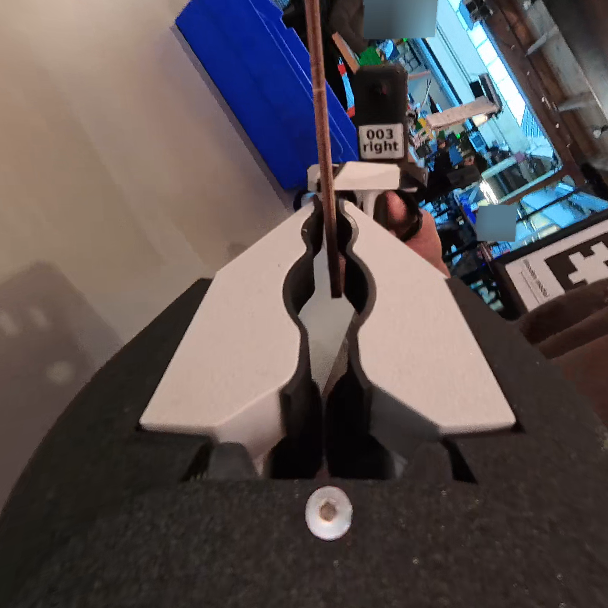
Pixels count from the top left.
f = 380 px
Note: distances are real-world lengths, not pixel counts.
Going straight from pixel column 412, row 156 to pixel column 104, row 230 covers 2099 mm.
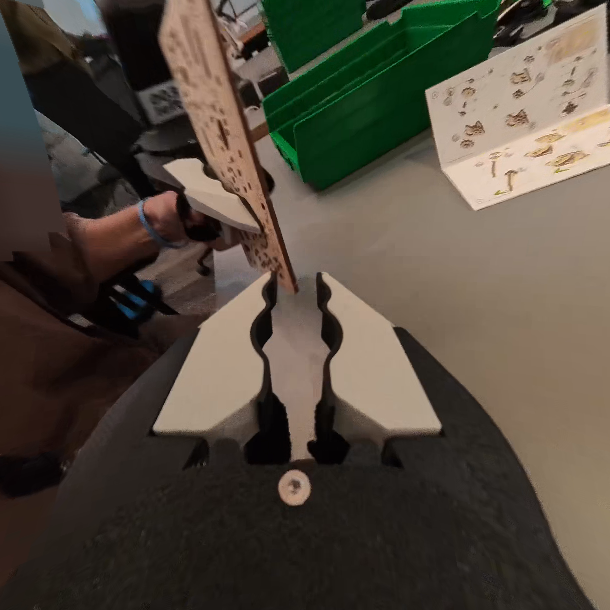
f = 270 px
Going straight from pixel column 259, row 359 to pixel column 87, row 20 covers 5742 mm.
